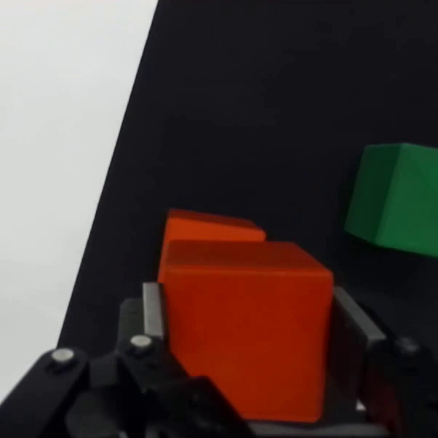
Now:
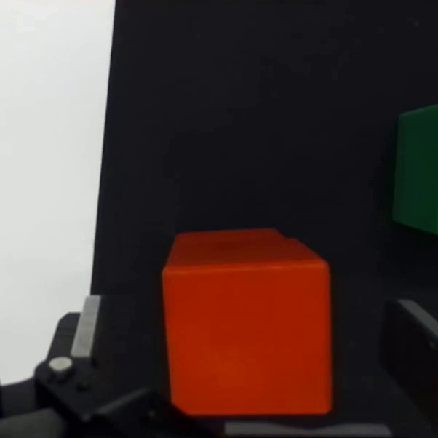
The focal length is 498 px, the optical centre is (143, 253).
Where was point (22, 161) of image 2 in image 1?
[48, 123]
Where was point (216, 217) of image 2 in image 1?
[204, 202]
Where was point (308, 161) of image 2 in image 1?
[286, 170]
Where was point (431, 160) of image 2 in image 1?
[381, 186]
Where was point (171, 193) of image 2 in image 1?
[170, 175]
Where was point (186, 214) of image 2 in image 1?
[180, 195]
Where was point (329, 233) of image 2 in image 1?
[292, 231]
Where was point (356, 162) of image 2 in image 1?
[324, 178]
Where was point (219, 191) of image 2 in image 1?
[210, 181]
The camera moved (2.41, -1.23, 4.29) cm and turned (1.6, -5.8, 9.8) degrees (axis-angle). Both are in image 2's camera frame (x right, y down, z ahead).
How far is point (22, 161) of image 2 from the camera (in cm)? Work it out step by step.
In image 1: (48, 123)
Lens distortion: small
Corrected for the turn = (48, 123) rotated by (-1.6, 5.8, -9.8) degrees = (81, 153)
Disparity in x = 81 - 22 = 59 px
Pixels from centre = 81 - 143 = -62 px
Depth = (focal length * move right - pixels from centre * move ahead) / disparity = (498 * 2.41 - (-62) * 4.29) / 59 = (1200.18 - (-265.98)) / 59 = 1466.16 / 59 = 24.9 cm
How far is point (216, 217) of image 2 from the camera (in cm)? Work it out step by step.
In image 1: (204, 202)
Lens distortion: small
Corrected for the turn = (204, 202) rotated by (-1.6, 5.8, -9.8) degrees = (247, 201)
Disparity in x = 247 - 216 = 31 px
Pixels from centre = 247 - 143 = 104 px
Depth = (focal length * move right - pixels from centre * move ahead) / disparity = (498 * 2.41 - 104 * 4.29) / 31 = (1200.18 - 446.16) / 31 = 754.02 / 31 = 24.3 cm
